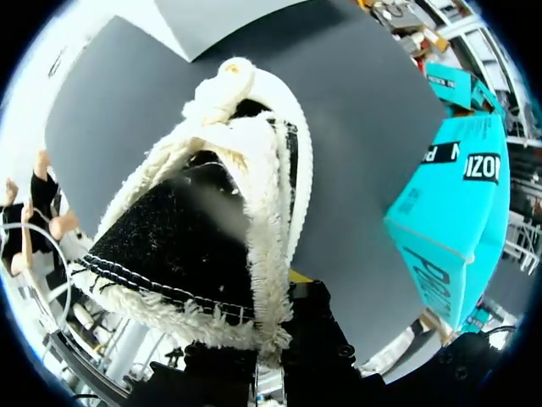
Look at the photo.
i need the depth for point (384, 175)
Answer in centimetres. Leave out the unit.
22.1
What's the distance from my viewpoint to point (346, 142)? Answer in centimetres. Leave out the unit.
20.9
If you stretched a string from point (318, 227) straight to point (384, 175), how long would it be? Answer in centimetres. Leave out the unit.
12.6
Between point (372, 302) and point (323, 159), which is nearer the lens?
point (323, 159)
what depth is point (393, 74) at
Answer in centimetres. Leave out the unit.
19.3
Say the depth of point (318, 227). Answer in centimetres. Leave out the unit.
22.5
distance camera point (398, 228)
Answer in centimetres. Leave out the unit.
19.7
